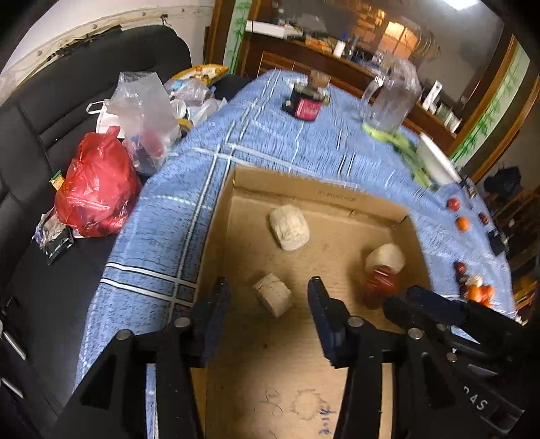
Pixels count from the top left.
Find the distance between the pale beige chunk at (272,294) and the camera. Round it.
about 13 cm
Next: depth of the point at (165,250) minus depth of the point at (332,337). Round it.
about 7 cm
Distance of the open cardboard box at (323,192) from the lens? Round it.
about 19 cm
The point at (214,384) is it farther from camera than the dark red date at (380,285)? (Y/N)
N
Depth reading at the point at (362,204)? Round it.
about 20 cm
